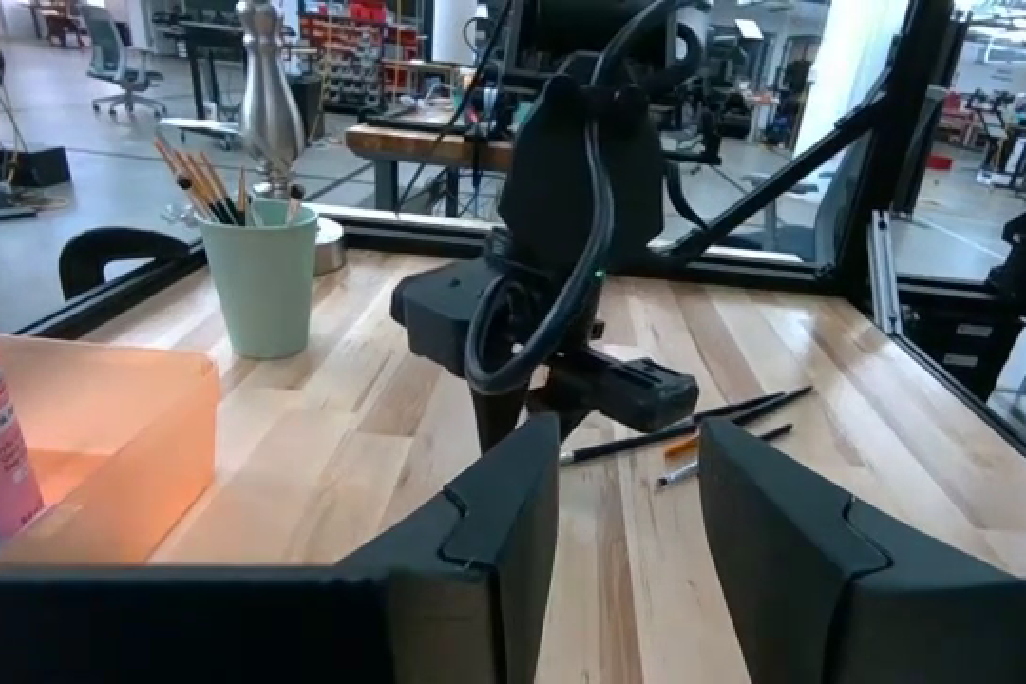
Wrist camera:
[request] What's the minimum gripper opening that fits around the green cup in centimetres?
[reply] 6.6
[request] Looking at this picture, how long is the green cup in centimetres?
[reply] 12.1
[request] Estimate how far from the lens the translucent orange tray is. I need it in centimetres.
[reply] 34.3
